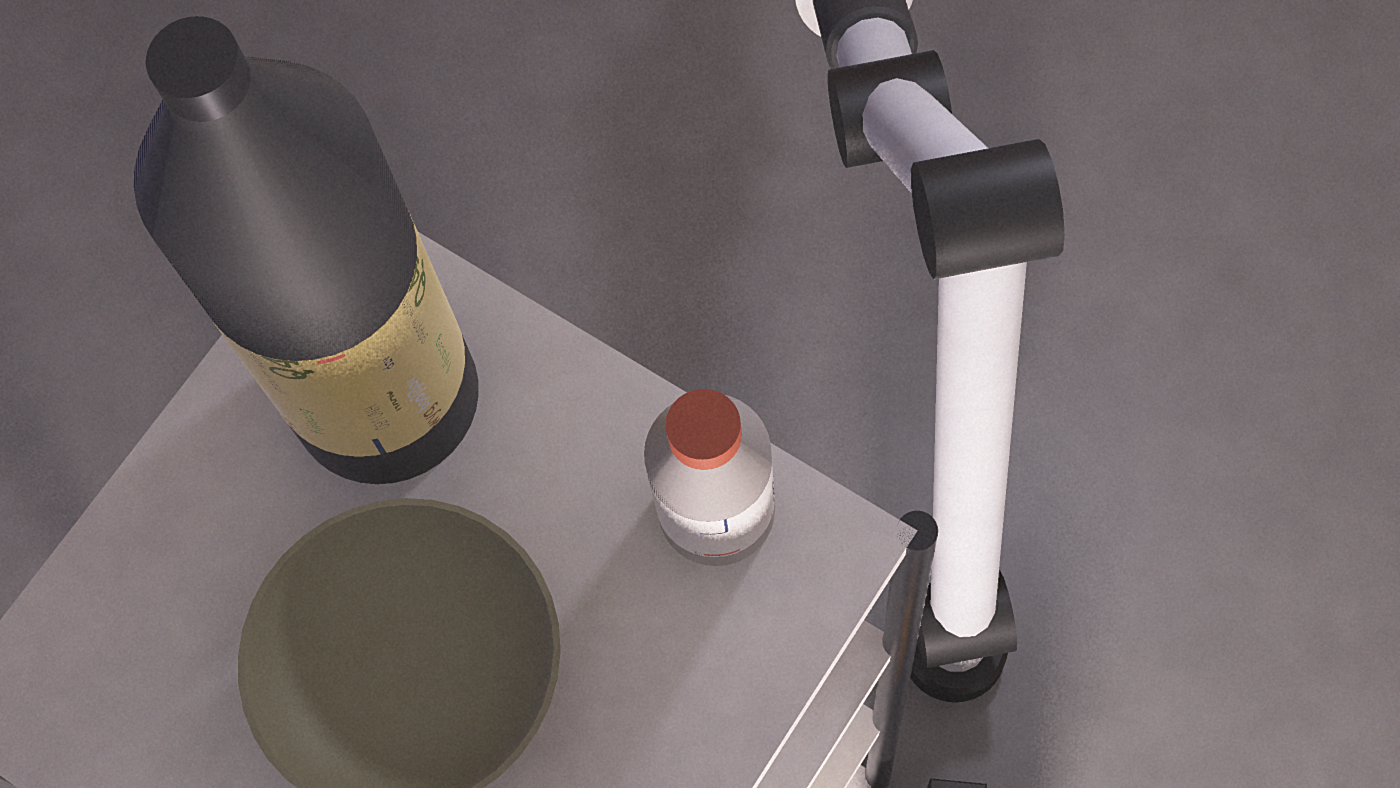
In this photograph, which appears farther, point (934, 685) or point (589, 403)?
point (934, 685)

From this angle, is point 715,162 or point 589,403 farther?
point 715,162

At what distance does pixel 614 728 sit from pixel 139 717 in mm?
211

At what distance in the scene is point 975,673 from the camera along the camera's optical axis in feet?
4.921

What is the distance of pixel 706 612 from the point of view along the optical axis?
89.8 centimetres

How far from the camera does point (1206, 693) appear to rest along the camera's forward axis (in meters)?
1.520

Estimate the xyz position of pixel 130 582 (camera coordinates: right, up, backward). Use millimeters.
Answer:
(-258, -85, -918)

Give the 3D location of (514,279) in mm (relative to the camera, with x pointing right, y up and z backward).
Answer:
(-153, 94, -1670)

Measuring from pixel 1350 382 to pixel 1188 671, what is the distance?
0.892 ft

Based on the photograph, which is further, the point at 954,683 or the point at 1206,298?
the point at 1206,298

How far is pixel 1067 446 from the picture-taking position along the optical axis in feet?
5.230

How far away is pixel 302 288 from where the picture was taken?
72.5 centimetres

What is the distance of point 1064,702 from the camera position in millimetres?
1524

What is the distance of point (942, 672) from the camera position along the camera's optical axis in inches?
59.11

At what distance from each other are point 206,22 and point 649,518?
342mm

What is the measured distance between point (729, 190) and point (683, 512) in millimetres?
880

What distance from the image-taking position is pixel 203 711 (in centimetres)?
89.5
